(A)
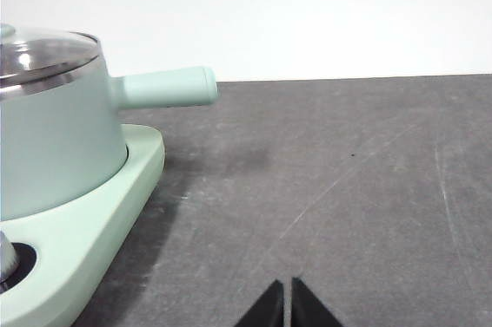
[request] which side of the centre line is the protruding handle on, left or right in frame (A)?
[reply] Left.
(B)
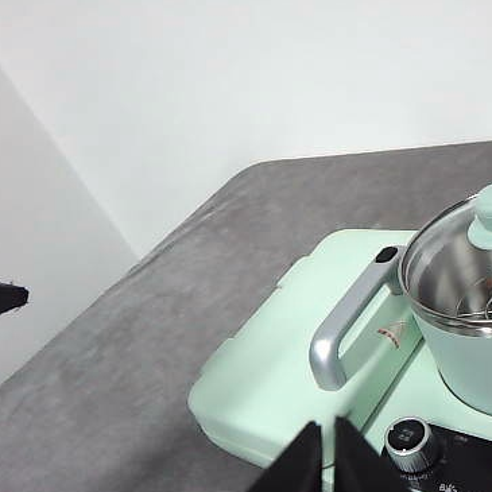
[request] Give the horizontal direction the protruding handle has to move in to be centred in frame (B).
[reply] Left.
